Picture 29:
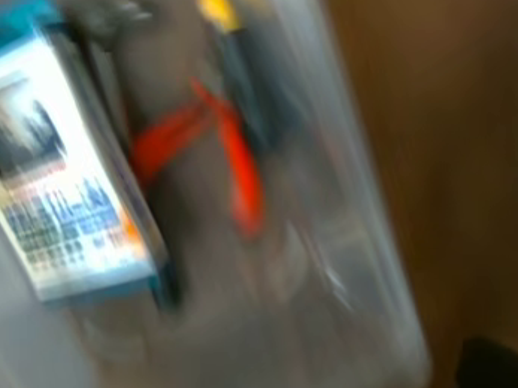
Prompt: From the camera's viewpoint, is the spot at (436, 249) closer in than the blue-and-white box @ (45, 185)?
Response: no

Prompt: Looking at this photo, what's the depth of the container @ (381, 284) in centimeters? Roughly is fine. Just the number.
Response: 34

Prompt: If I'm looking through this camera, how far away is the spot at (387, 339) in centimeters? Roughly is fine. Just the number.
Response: 35

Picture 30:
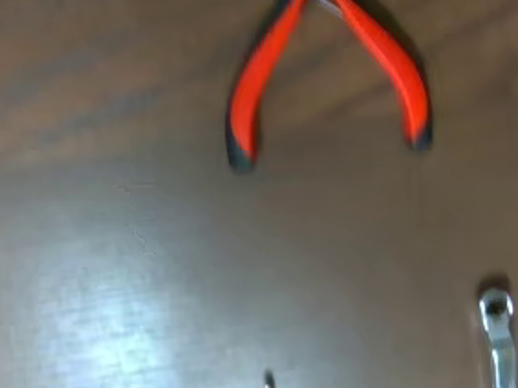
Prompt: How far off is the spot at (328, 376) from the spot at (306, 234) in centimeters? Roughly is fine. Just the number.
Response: 8

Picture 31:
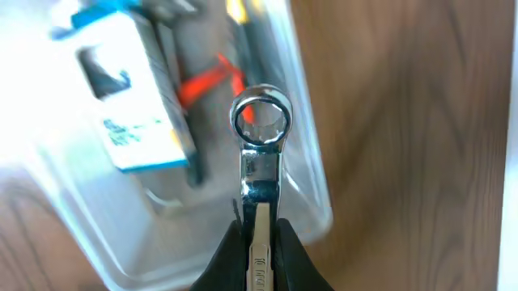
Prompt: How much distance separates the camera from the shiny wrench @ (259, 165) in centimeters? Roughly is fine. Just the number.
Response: 8

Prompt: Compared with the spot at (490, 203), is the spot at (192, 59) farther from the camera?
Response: no

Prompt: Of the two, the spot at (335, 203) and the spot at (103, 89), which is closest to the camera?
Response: spot at (103, 89)

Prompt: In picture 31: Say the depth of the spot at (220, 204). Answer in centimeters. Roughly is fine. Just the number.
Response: 31

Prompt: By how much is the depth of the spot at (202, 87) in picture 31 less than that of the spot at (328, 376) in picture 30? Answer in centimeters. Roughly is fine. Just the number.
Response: 4

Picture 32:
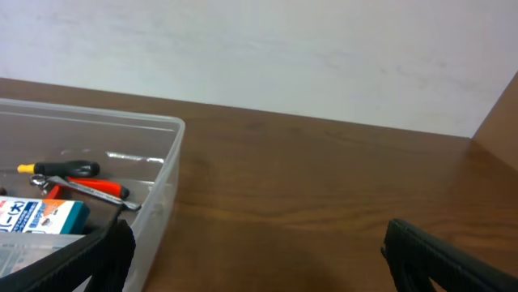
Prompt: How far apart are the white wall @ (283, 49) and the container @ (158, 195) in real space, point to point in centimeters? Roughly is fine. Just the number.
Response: 43

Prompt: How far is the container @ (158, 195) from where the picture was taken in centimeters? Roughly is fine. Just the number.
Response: 22

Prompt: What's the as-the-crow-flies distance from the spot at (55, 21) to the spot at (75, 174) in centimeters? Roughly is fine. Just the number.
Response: 40

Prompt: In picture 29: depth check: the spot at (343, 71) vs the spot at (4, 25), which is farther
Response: spot at (343, 71)

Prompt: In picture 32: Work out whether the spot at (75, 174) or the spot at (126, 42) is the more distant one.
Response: spot at (126, 42)

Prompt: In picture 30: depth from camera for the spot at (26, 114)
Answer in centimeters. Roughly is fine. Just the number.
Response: 26

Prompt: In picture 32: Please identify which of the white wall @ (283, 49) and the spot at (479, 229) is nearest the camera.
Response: spot at (479, 229)

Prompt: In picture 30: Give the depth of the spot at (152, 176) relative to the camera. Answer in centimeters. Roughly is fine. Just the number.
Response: 26

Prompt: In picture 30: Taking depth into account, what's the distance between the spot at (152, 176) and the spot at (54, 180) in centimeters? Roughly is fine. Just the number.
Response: 4

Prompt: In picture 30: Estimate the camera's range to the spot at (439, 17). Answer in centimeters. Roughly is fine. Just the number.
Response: 25

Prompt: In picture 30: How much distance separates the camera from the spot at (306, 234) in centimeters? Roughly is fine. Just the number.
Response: 27

